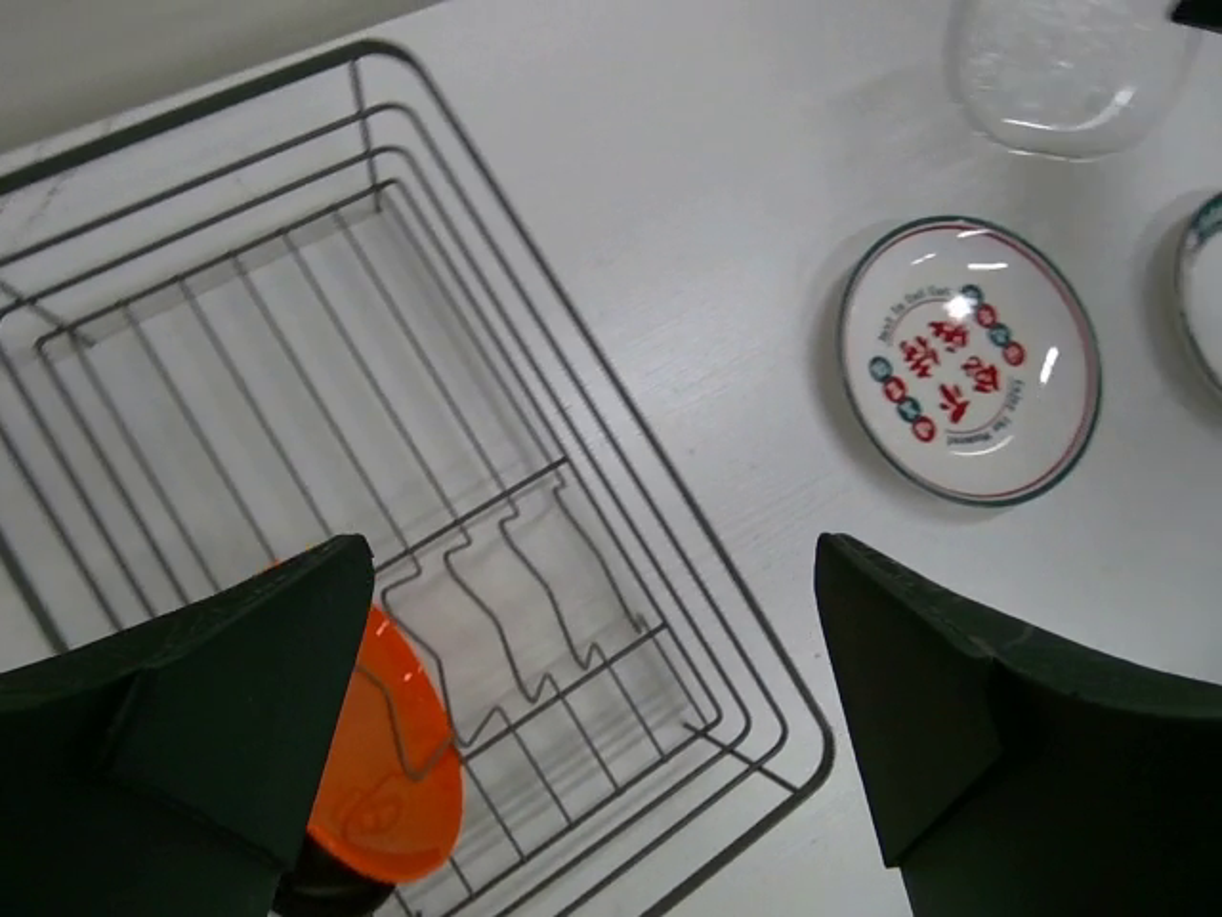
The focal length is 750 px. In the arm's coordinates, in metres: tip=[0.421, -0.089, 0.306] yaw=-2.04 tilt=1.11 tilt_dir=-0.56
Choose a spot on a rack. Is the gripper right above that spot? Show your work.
Rack: at (291, 329)
Going straight down, the gripper lands at: (514, 602)
Offset right in the image ≈ -0.130 m
Offset up in the image ≈ 0.153 m
Image right, in the arm's axes = (cos(yaw), sin(yaw)) = (cos(-2.04), sin(-2.04)) = (-0.452, -0.892)
Image up, in the arm's axes = (-sin(yaw), cos(yaw)) = (0.892, -0.452)
Move = offset right × image right + offset up × image up = -0.130 × (-0.452, -0.892) + 0.153 × (0.892, -0.452) = (0.195, 0.047) m
New position = tip + move = (0.421, -0.089) + (0.195, 0.047) = (0.616, -0.042) m
Length of the move = √(0.195² + 0.047²) = 0.201 m
Lined up (within 0.02 m)? 0.201 ≥ 0.02, so no
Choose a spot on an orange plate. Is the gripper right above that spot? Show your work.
Orange plate: at (388, 807)
Going straight down, the gripper lands at: (514, 602)
Offset right in the image ≈ -0.055 m
Offset up in the image ≈ -0.087 m
Image right, in the arm's axes = (cos(yaw), sin(yaw)) = (cos(-2.04), sin(-2.04)) = (-0.452, -0.892)
Image up, in the arm's axes = (-sin(yaw), cos(yaw)) = (0.892, -0.452)
Move = offset right × image right + offset up × image up = -0.055 × (-0.452, -0.892) + (-0.087) × (0.892, -0.452) = (-0.053, 0.088) m
New position = tip + move = (0.421, -0.089) + (-0.053, 0.088) = (0.368, -0.001) m
Length of the move = √((-0.053)² + 0.088²) = 0.103 m
Lined up (within 0.02 m)? 0.103 ≥ 0.02, so no
